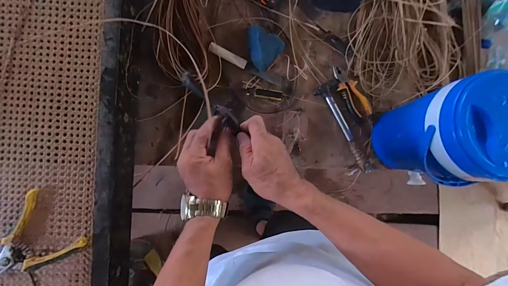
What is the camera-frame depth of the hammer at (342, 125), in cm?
62.0
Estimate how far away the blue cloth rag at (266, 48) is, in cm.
60.2
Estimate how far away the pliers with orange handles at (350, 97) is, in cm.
62.5
